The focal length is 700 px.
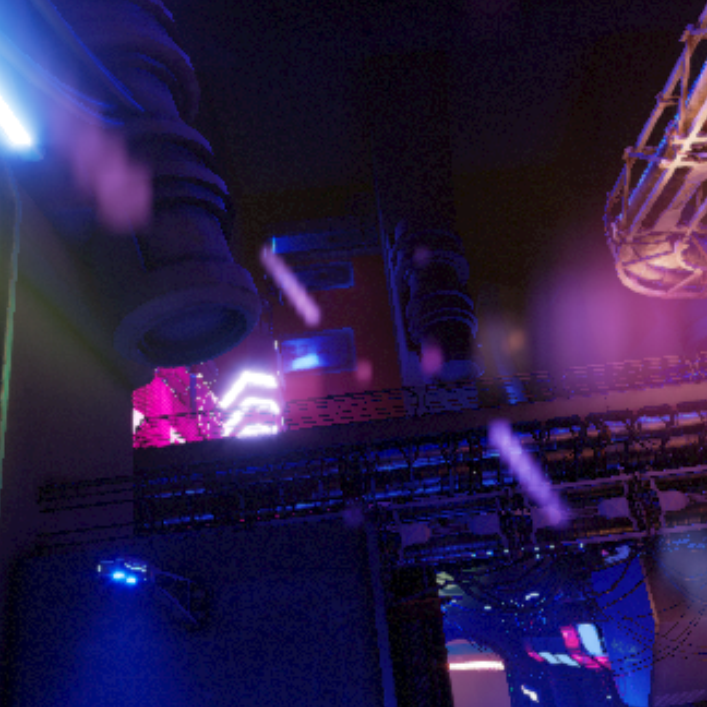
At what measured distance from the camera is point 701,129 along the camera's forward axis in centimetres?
2018

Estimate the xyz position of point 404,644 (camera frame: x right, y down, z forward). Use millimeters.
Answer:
(900, 4911, 11632)

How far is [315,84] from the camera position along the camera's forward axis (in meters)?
76.0

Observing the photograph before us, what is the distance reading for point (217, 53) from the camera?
235 feet

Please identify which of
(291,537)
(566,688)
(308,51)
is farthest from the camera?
(308,51)

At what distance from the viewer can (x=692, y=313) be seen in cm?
6312

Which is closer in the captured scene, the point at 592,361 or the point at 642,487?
the point at 642,487

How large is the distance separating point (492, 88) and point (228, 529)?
6728 cm

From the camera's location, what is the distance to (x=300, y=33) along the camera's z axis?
70.7m

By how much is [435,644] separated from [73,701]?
564 centimetres

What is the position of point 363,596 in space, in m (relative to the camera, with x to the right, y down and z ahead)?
(0.17, 3.37, 9.59)

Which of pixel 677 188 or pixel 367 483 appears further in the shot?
pixel 367 483

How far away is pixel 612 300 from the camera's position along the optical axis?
77266mm

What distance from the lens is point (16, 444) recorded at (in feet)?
34.3

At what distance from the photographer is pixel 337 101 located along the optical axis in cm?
7866

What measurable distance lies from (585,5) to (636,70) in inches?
363

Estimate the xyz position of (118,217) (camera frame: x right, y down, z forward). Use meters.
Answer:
(-3.85, -2.26, 11.91)

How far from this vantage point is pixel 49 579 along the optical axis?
389 inches

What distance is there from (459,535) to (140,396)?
21.5 m

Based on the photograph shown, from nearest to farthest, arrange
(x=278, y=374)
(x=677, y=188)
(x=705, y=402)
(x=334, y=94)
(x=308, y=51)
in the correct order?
(x=677, y=188) < (x=705, y=402) < (x=278, y=374) < (x=308, y=51) < (x=334, y=94)

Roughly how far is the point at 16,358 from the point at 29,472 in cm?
171

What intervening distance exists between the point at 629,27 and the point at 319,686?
80.0 m

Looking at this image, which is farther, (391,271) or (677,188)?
(391,271)
